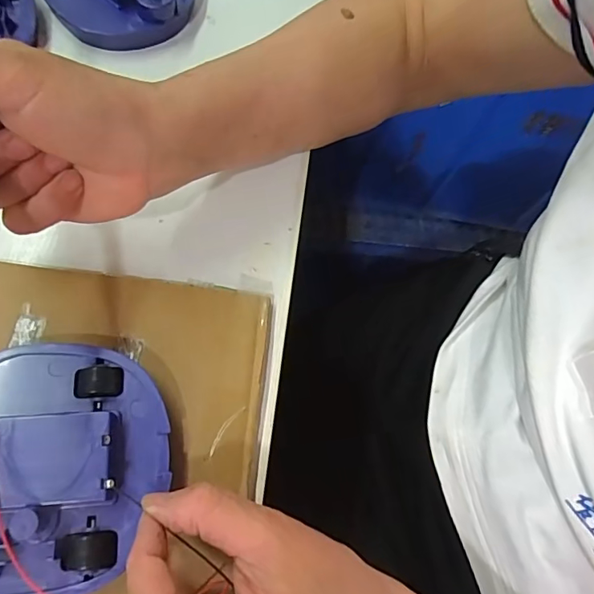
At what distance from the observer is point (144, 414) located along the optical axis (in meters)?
0.222

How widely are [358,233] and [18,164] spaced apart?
1.960 feet

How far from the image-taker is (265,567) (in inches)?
7.28

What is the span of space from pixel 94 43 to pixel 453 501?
14.87 inches

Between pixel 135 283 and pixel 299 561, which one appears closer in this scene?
pixel 299 561

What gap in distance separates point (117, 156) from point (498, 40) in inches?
8.95

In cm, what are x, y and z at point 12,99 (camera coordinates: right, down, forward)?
(-10.8, -7.4, 16.9)

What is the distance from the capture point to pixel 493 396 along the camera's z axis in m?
0.300

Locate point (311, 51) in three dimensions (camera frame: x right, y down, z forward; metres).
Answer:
(0.006, -0.134, 0.258)

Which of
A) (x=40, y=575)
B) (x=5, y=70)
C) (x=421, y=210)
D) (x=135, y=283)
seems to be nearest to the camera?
(x=5, y=70)

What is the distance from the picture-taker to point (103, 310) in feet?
0.819

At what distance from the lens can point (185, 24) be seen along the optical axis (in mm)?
333

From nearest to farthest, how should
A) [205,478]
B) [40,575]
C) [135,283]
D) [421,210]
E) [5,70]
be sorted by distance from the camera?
[5,70], [40,575], [205,478], [135,283], [421,210]

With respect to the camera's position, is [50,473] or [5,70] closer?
[5,70]

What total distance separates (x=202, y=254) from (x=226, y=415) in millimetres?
94

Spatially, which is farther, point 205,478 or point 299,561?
point 205,478

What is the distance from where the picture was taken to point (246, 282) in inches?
10.86

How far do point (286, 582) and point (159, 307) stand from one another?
0.143 metres

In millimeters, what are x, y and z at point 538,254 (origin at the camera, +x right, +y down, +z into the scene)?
(113, -21, 240)

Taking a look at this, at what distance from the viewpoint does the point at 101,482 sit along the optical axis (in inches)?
7.74

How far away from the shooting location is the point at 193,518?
18.6 centimetres

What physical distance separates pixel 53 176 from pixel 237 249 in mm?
110

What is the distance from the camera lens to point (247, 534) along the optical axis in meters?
0.188
